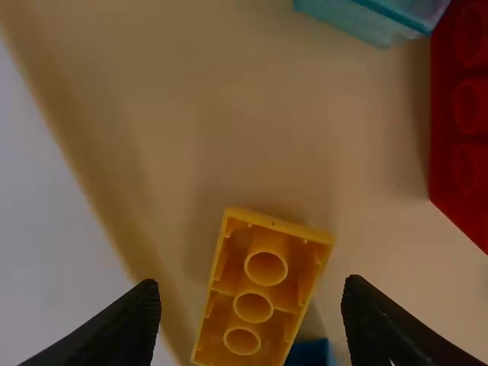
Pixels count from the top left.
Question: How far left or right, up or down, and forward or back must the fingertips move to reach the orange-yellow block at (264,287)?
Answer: 0.4 cm right, then 0.1 cm up, then 0.2 cm forward

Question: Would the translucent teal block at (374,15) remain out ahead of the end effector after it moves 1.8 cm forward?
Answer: nope

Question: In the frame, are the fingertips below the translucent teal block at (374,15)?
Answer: yep

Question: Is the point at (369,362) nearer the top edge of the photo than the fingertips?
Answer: nope

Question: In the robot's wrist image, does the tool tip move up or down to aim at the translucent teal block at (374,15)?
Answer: up

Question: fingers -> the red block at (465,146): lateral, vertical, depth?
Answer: 5.4 cm right, then 4.9 cm up, then 0.2 cm forward

